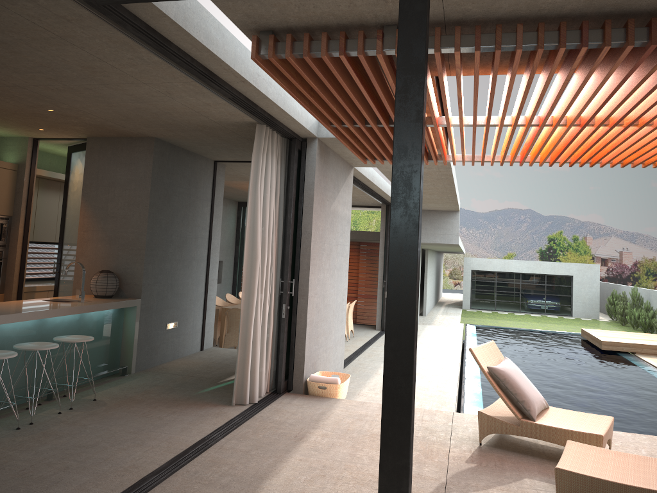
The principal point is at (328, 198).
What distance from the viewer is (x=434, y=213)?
52.0 ft

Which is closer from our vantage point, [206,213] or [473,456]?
[473,456]

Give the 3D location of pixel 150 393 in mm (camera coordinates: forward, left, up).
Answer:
(6049, 1899, -2079)

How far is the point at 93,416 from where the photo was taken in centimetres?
515

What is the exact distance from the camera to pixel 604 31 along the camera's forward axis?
3025 mm

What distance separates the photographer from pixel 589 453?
4.09 metres

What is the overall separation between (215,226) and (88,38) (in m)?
5.45

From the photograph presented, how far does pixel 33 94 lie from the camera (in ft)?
17.7

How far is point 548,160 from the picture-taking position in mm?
6657

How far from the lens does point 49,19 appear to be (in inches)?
140

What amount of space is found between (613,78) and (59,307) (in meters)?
5.35

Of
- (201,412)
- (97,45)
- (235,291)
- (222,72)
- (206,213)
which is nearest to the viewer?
(97,45)

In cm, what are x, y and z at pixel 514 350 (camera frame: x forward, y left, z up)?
(1261, -415, -336)

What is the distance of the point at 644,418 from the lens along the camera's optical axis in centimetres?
737

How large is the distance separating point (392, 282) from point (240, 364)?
393 centimetres

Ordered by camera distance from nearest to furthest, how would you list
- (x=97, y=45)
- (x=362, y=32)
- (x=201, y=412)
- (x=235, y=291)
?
1. (x=362, y=32)
2. (x=97, y=45)
3. (x=201, y=412)
4. (x=235, y=291)

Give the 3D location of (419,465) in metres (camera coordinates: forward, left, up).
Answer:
(4.43, -0.71, -2.08)

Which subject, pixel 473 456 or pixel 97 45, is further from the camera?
pixel 473 456

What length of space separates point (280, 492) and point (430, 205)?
11350mm

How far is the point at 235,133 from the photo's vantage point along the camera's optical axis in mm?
6740

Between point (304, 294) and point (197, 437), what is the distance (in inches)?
86.0

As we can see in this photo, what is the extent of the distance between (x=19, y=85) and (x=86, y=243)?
2.76 meters

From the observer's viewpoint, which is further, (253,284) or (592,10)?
(253,284)
